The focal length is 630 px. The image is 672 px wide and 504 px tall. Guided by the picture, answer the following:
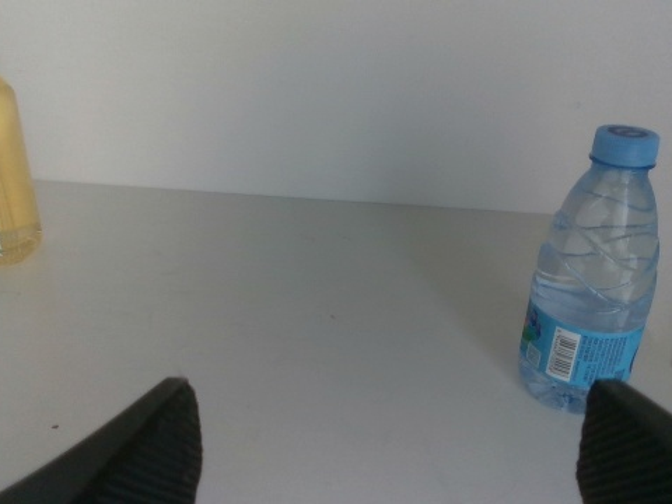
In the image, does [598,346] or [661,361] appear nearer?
[598,346]

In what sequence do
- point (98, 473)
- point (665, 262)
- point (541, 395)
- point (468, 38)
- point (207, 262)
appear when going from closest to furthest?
1. point (98, 473)
2. point (541, 395)
3. point (207, 262)
4. point (468, 38)
5. point (665, 262)

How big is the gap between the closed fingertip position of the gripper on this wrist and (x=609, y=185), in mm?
246

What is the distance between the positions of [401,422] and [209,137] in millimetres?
374

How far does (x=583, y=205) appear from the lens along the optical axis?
33.1 cm

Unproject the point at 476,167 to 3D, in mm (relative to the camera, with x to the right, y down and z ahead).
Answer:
(140, -84, 625)

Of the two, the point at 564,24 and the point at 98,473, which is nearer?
the point at 98,473

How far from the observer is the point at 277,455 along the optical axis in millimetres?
337

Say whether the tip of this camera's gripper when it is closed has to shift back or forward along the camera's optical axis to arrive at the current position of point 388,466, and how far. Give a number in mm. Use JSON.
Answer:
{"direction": "forward", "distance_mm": 214}

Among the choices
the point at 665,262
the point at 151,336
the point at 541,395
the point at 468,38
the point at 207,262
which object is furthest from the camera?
the point at 665,262

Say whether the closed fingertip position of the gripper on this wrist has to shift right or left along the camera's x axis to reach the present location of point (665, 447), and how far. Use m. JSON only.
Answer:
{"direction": "right", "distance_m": 0.035}

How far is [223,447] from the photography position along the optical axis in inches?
13.43

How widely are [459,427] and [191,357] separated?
0.173 m

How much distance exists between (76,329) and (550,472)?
1.011 ft

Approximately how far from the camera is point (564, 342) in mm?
347

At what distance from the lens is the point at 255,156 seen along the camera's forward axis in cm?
63.3

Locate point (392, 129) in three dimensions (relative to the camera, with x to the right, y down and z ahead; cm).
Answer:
(5.5, -11.8, 61.0)

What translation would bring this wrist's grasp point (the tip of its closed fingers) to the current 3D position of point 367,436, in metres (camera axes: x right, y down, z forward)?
(0.006, 0.071, 0.234)

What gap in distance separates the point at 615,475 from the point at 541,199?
0.567m

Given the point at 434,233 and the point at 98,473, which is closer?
the point at 98,473

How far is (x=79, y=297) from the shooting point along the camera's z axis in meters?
0.464

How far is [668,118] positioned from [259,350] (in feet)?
1.450

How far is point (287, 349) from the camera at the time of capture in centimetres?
42.0

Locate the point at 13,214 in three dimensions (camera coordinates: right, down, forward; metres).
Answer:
(-0.243, -0.028, 0.490)

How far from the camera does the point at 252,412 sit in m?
0.366

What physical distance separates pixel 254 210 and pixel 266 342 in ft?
0.722

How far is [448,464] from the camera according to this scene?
336 millimetres
